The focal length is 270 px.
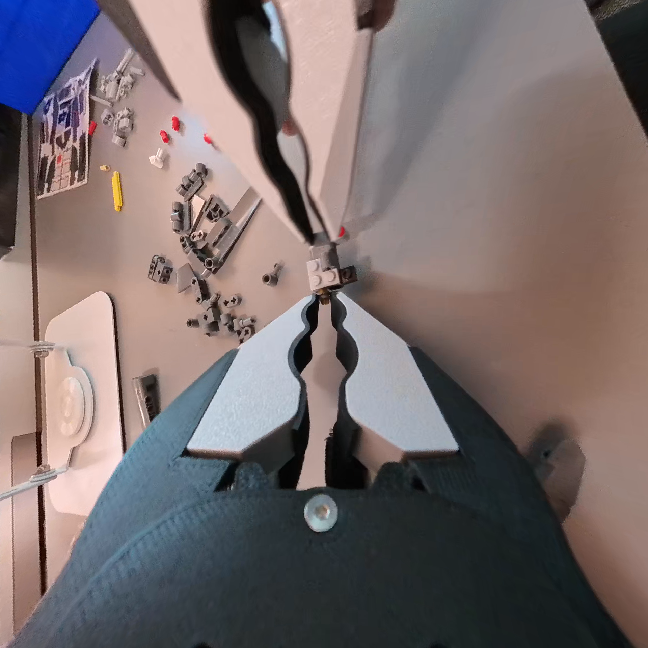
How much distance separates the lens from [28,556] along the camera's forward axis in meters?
0.351

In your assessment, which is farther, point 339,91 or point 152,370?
point 152,370

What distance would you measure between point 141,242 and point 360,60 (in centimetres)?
26.8

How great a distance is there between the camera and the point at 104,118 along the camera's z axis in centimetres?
29.9

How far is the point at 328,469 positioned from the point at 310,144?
15.7 cm

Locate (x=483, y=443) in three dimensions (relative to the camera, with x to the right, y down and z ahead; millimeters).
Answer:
(38, 28, 65)

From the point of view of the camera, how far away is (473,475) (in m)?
0.059

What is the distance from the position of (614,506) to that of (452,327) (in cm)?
8.7

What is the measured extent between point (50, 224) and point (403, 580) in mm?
537

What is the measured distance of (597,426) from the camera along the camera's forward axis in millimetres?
106

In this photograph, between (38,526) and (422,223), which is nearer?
(422,223)

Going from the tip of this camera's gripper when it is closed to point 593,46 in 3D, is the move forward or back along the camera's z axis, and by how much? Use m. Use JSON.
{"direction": "back", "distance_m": 0.039}

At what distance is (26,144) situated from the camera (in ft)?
1.423

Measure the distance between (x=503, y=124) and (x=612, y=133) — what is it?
40mm

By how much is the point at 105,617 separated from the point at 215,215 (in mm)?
218

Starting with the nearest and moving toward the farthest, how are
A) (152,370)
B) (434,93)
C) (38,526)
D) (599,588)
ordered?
(599,588) → (434,93) → (152,370) → (38,526)

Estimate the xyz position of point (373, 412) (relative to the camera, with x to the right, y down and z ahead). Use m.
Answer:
(0.013, 0.023, 0.072)

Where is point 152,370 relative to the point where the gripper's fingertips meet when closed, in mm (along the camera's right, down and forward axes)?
(-155, 57, 94)

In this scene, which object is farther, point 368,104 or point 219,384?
point 368,104

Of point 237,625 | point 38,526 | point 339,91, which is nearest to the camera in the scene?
point 237,625

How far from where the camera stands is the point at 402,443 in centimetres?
6.4

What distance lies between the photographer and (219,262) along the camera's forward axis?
0.677 ft

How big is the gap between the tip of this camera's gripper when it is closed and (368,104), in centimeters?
11.6

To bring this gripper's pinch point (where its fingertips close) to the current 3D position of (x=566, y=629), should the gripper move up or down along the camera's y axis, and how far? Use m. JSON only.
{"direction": "down", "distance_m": 0.058}

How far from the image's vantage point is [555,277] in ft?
0.376

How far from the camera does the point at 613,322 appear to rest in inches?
4.16

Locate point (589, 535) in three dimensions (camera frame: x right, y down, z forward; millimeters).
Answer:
(103, 82, 105)
